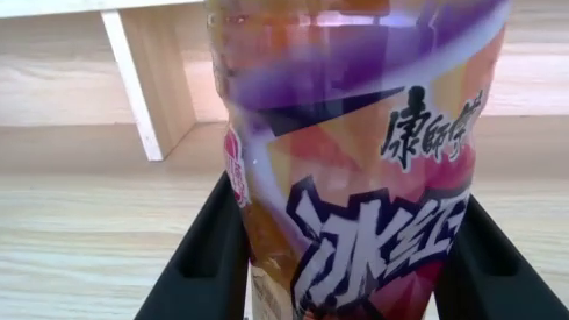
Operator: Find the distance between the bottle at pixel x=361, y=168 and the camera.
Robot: Roughly 6.6 cm
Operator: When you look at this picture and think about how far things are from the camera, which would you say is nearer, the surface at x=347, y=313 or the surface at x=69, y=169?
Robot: The surface at x=347, y=313
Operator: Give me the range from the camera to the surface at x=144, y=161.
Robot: Roughly 43.1 cm
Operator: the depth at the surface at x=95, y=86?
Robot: Roughly 52.0 cm
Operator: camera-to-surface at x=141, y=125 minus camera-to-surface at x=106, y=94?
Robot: Roughly -10.9 cm
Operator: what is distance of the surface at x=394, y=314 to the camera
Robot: Roughly 8.2 cm
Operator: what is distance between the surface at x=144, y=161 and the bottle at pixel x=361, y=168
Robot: Roughly 40.2 cm
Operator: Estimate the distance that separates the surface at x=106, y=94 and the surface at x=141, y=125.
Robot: Roughly 14.7 cm
